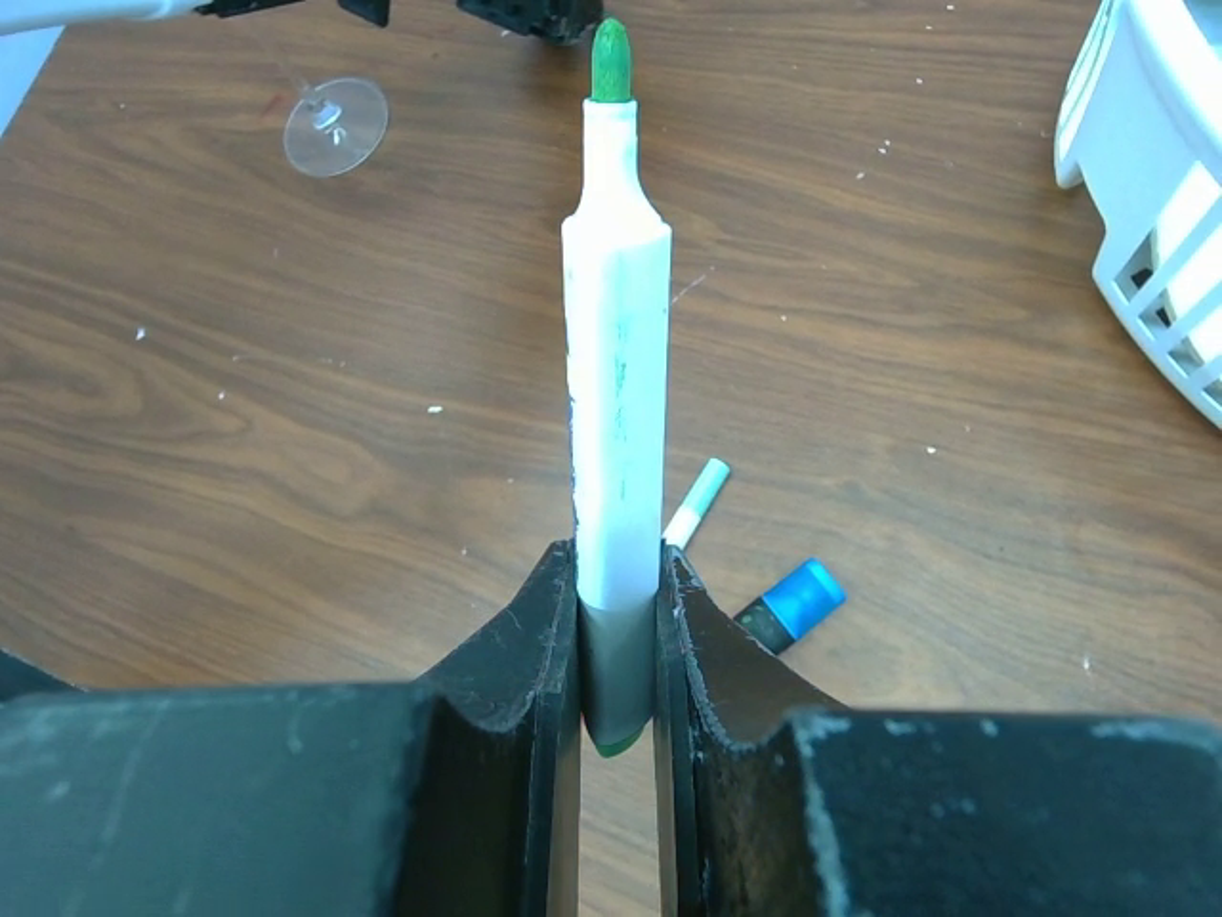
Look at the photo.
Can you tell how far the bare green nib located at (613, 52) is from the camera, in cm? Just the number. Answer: 7.8
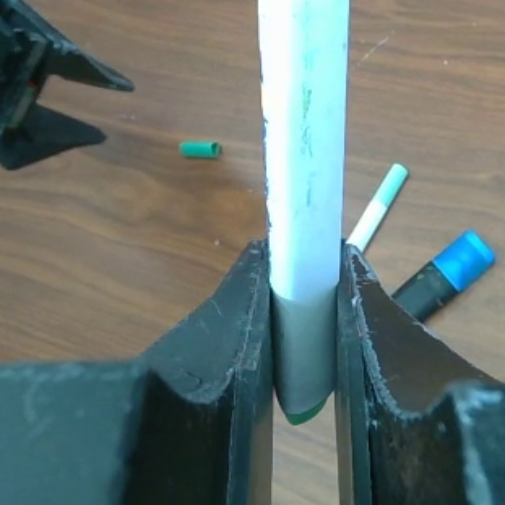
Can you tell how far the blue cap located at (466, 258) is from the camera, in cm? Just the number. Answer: 40.6
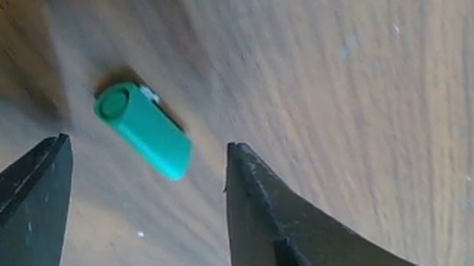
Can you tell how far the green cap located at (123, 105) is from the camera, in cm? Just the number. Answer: 14.4
